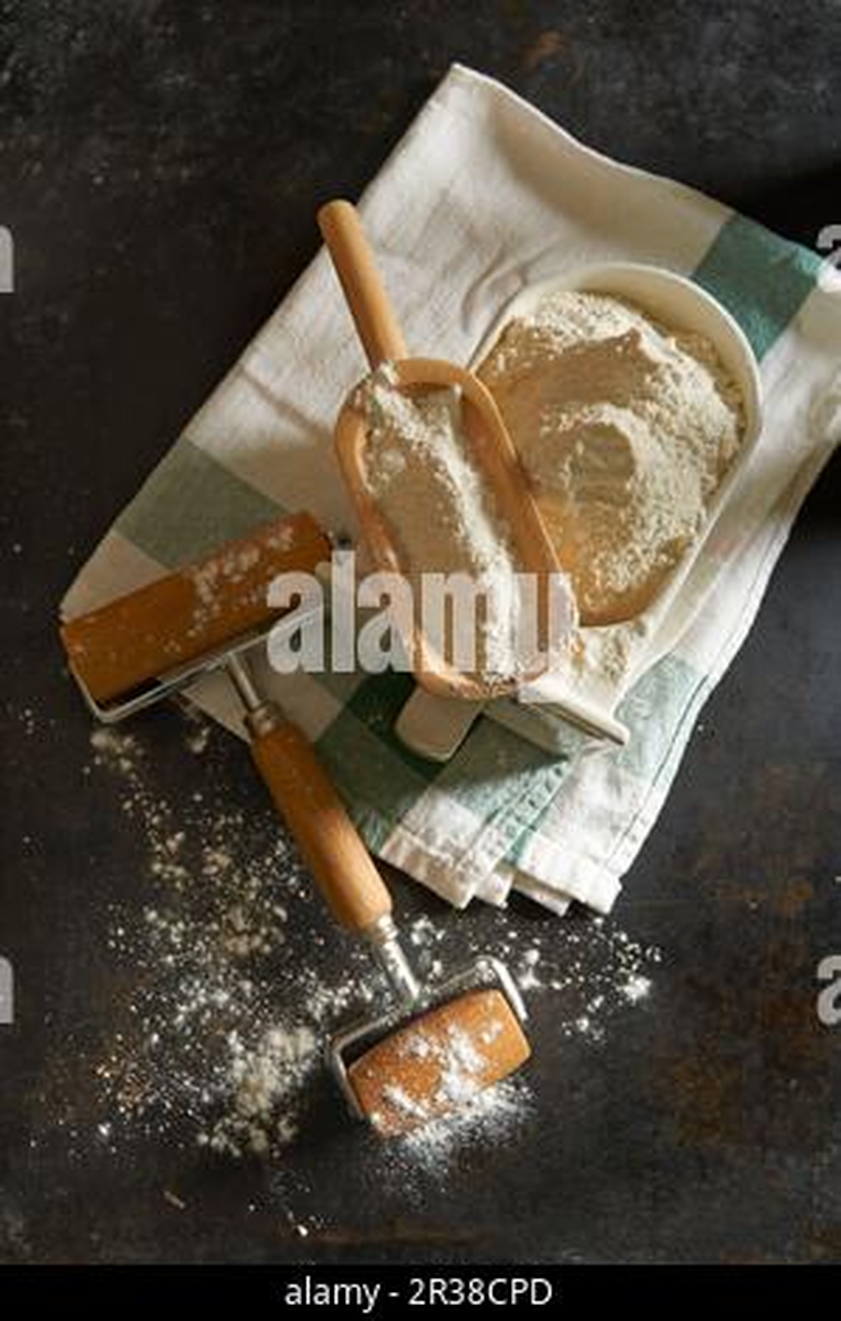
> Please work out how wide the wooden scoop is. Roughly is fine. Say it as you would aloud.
Seven centimetres.
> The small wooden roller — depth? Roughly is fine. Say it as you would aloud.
One hundred three centimetres.
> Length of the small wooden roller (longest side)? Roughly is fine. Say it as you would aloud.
Eight centimetres.
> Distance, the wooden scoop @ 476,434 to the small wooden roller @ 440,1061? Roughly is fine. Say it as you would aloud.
Twenty-eight centimetres.
